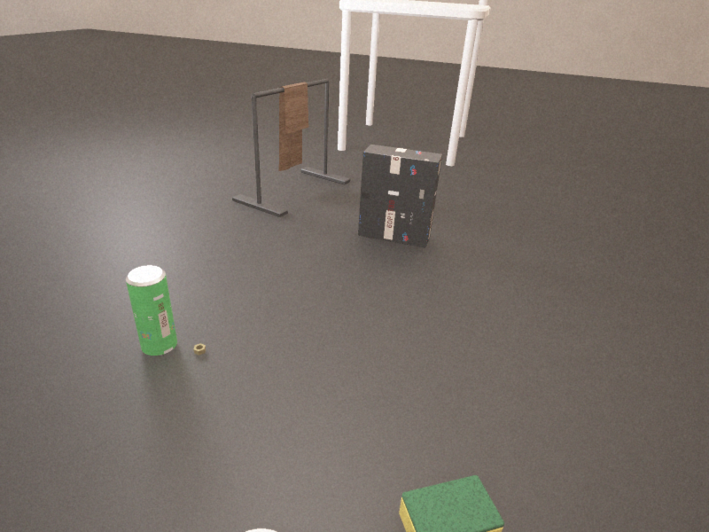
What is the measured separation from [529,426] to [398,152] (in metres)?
0.606

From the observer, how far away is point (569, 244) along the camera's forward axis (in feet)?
3.722

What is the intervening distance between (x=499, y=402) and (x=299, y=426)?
0.286 meters

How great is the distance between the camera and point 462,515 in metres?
0.498

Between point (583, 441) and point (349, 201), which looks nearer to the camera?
point (583, 441)

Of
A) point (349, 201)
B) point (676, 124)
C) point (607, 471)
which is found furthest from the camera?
point (676, 124)

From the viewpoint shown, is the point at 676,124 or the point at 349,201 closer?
the point at 349,201

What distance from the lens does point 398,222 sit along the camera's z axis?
1.069 m

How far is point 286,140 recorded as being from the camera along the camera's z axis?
1.242m

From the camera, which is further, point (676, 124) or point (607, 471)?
point (676, 124)

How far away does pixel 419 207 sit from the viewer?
1.037m

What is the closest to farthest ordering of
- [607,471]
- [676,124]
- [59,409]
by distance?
[607,471], [59,409], [676,124]

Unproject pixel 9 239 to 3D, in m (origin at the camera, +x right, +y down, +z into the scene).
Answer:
(-0.730, -0.055, 1.013)

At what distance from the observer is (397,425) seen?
0.641m

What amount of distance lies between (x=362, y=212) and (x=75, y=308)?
592 millimetres

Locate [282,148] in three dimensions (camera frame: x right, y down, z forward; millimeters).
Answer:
(-187, -304, 1242)

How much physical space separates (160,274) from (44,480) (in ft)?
0.919

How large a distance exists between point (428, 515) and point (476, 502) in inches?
2.21

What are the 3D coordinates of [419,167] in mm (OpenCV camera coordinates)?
(135, -205, 994)

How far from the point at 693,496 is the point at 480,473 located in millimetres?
252

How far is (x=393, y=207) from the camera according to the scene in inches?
41.50

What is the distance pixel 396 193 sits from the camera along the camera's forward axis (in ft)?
3.403

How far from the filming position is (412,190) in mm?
1023
